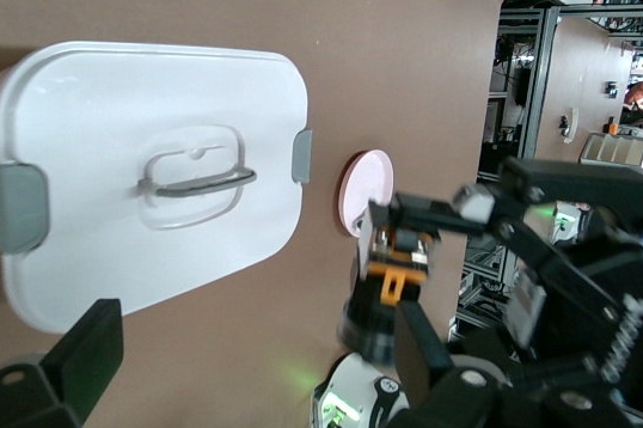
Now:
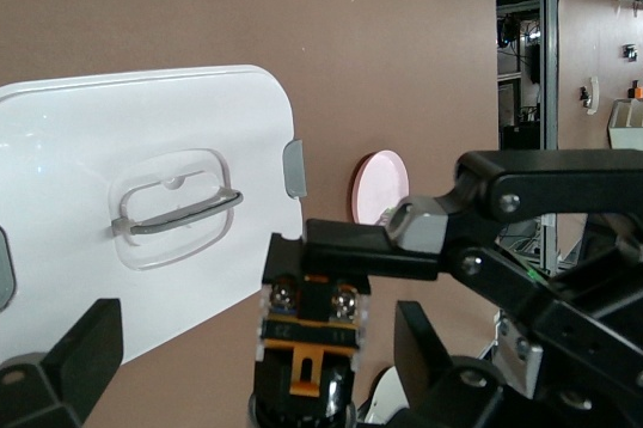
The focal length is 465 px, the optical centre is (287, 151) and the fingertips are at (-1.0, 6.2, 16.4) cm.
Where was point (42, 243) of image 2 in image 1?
[76, 193]
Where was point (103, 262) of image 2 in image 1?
[125, 218]
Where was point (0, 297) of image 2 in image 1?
[34, 237]
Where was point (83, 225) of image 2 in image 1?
[113, 181]
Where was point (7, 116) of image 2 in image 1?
[62, 72]
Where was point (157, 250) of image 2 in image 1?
[172, 214]
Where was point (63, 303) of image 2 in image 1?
[88, 250]
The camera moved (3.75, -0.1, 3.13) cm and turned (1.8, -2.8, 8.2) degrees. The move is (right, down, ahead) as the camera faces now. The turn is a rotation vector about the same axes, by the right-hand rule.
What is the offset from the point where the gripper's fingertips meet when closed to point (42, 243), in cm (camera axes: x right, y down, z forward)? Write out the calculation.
In image 1: (76, 193)
Lens distortion: small
Without the rotation = (76, 193) rotated by (-1.8, 2.8, -8.2) degrees = (111, 234)
Shift in x = 111 - 42 = 69 px
Pixels from centre = 111 - 287 = -176 px
Depth = (focal length * move right - pixels from centre * move ahead) / shift = (465 * 3.75 - (-176) * 3.13) / 69 = (1743.75 - (-550.88)) / 69 = 2294.63 / 69 = 33.3 cm
Right of the camera ≈ -17.7 cm
Down from the camera ≈ 6.7 cm
From the fingertips = (right, down, depth) - fingertips = (-17.7, 6.7, 33.3) - (-1.0, 6.2, 16.4) = (-16.7, 0.5, 16.9) cm
If I closed now, would that point be between the fingertips? no
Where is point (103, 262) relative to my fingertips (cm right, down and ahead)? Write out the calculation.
In image 1: (125, 218)
Lens distortion: small
Without the rotation = (125, 218) rotated by (-1.8, 2.8, -8.2) degrees = (161, 252)
Shift in x = 161 - 103 = 58 px
Pixels from centre = 161 - 287 = -126 px
Depth = (focal length * move right - pixels from centre * move ahead) / shift = (465 * 3.75 - (-126) * 3.13) / 58 = (1743.75 - (-394.38)) / 58 = 2138.13 / 58 = 36.9 cm
Right of the camera ≈ -14.7 cm
Down from the camera ≈ 8.9 cm
From the fingertips = (right, down, depth) - fingertips = (-14.7, 8.9, 36.9) - (-1.0, 6.2, 16.4) = (-13.7, 2.7, 20.5) cm
If I closed now, would that point be between the fingertips? no
